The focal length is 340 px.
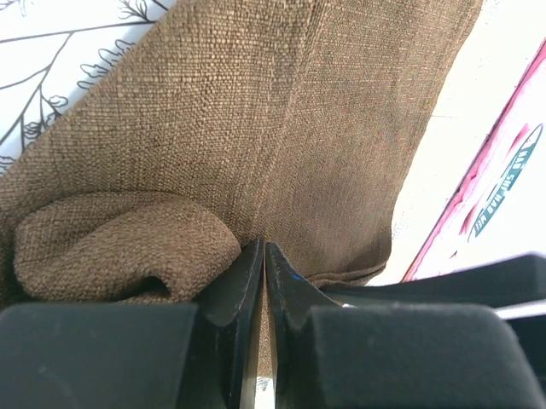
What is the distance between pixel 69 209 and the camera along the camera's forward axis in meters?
0.083

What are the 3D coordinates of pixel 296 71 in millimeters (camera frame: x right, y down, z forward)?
(10, -47, 114)

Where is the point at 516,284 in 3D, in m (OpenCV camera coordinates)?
(0.115, 0.035, 0.151)

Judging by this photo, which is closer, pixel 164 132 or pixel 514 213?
pixel 164 132

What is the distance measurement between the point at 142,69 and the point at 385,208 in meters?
0.205

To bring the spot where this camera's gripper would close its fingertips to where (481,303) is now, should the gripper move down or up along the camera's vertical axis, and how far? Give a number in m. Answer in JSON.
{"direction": "down", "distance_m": 0.029}

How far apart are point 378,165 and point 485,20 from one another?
12.5 centimetres

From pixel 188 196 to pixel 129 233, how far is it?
0.091 ft

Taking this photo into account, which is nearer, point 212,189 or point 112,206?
point 112,206

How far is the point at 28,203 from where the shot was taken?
7.6cm

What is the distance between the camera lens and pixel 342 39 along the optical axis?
0.126m

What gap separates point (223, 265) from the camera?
0.345ft

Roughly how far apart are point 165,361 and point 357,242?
0.218 m

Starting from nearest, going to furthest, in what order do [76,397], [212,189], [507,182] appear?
[76,397] → [212,189] → [507,182]

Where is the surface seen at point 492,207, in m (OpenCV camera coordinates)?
(0.403, 0.000, 0.590)

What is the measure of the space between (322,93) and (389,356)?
11.8cm

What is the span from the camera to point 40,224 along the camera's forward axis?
0.079 m

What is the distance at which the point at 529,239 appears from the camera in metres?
0.655

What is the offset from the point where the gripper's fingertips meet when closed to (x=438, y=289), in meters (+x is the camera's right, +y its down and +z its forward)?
(0.095, 0.026, 0.031)

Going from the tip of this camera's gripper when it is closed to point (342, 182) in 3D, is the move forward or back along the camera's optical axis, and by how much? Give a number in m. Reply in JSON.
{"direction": "forward", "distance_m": 0.033}

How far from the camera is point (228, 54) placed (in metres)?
0.093

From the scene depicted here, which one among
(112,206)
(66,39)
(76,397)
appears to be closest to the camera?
(76,397)

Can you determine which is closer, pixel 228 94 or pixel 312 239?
pixel 228 94

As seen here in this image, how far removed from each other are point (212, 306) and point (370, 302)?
0.461ft

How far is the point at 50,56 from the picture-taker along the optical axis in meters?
0.067

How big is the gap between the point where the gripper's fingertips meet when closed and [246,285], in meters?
0.059

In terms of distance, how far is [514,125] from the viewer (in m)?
0.388
